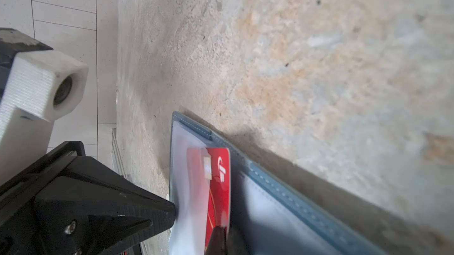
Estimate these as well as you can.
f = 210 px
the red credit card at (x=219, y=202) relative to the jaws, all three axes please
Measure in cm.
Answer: left by 0.0 centimetres, up by 0.8 centimetres and forward by 1.2 centimetres
